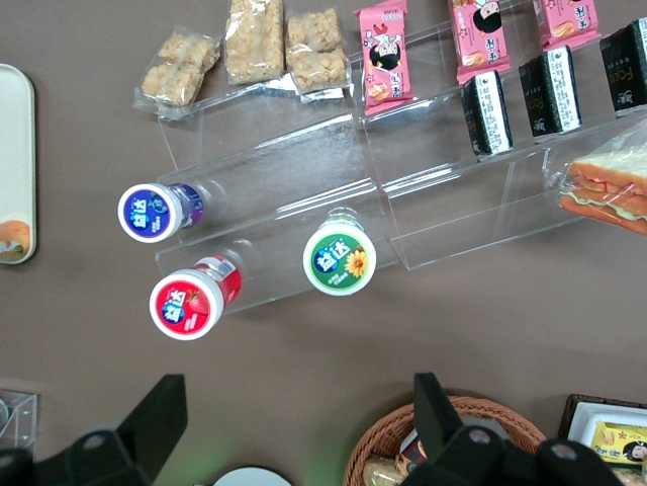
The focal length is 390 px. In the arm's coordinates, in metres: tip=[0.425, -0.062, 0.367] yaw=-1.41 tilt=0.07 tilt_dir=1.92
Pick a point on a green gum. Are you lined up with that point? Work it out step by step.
Green gum: pixel (340, 259)
Going straight down, the gripper lands at: (329, 286)
Offset right in the picture: about 0.008 m
Offset up in the picture: about 0.021 m
Picture right, in the arm's axes = (cos(yaw), sin(yaw)) = (cos(-1.41), sin(-1.41)) = (0.160, -0.987)
Picture up, in the arm's axes = (-sin(yaw), cos(yaw)) = (0.987, 0.160)
Move = offset right * picture right + offset up * picture up = 0.008 * (0.160, -0.987) + 0.021 * (0.987, 0.160) = (0.022, -0.005) m
Goal = tip + move = (0.425, -0.062) + (0.022, -0.005) = (0.447, -0.067) m
Distance to move = sqrt(0.022^2 + (-0.005)^2) = 0.023 m
Lined up (within 0.02 m)? 0.023 >= 0.02, so no
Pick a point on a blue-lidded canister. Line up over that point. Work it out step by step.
Blue-lidded canister: pixel (152, 212)
Going straight down, the gripper lands at: (329, 286)
Offset right in the picture: about -0.166 m
Offset up in the picture: about 0.056 m
Picture right, in the arm's axes = (cos(yaw), sin(yaw)) = (cos(-1.41), sin(-1.41)) = (0.160, -0.987)
Picture up, in the arm's axes = (-sin(yaw), cos(yaw)) = (0.987, 0.160)
Move = offset right * picture right + offset up * picture up = -0.166 * (0.160, -0.987) + 0.056 * (0.987, 0.160) = (0.029, 0.173) m
Goal = tip + move = (0.425, -0.062) + (0.029, 0.173) = (0.454, 0.111) m
Distance to move = sqrt(0.029^2 + 0.173^2) = 0.175 m
Lined up to begin with (within 0.02 m)? 0.175 >= 0.02, so no
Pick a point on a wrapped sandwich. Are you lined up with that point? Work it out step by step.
Wrapped sandwich: pixel (608, 187)
Going straight down, the gripper lands at: (329, 286)
Offset right in the picture: about 0.223 m
Offset up in the picture: about 0.070 m
Picture right, in the arm's axes = (cos(yaw), sin(yaw)) = (cos(-1.41), sin(-1.41)) = (0.160, -0.987)
Picture up, in the arm's axes = (-sin(yaw), cos(yaw)) = (0.987, 0.160)
Move = offset right * picture right + offset up * picture up = 0.223 * (0.160, -0.987) + 0.070 * (0.987, 0.160) = (0.105, -0.209) m
Goal = tip + move = (0.425, -0.062) + (0.105, -0.209) = (0.530, -0.271) m
Distance to move = sqrt(0.105^2 + (-0.209)^2) = 0.234 m
Lined up (within 0.02 m)? 0.234 >= 0.02, so no
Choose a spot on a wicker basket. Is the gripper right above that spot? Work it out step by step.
Wicker basket: pixel (389, 447)
Going straight down, the gripper lands at: (329, 286)
Offset right in the picture: about 0.064 m
Offset up in the picture: about -0.277 m
Picture right, in the arm's axes = (cos(yaw), sin(yaw)) = (cos(-1.41), sin(-1.41)) = (0.160, -0.987)
Picture up, in the arm's axes = (-sin(yaw), cos(yaw)) = (0.987, 0.160)
Move = offset right * picture right + offset up * picture up = 0.064 * (0.160, -0.987) + (-0.277) * (0.987, 0.160) = (-0.263, -0.107) m
Goal = tip + move = (0.425, -0.062) + (-0.263, -0.107) = (0.162, -0.169) m
Distance to move = sqrt((-0.263)^2 + (-0.107)^2) = 0.284 m
Lined up (within 0.02 m)? 0.284 >= 0.02, so no
